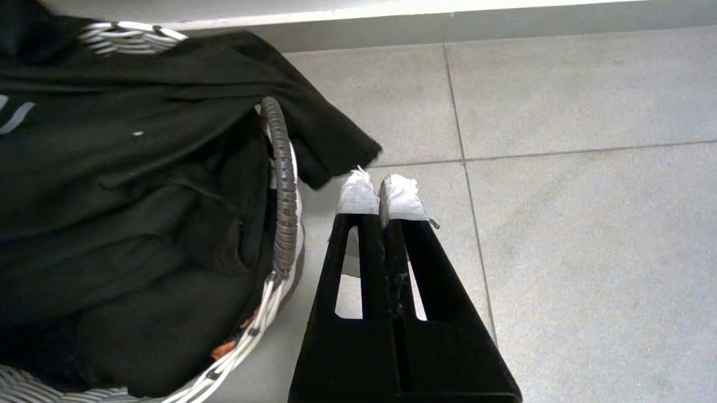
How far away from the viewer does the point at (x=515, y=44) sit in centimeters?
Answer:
About 77.1 centimeters
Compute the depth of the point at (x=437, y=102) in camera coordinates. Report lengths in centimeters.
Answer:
About 73.4 centimeters
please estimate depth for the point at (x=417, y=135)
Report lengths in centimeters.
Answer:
About 71.4 centimeters
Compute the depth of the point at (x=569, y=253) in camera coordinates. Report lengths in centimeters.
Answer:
About 65.6 centimeters
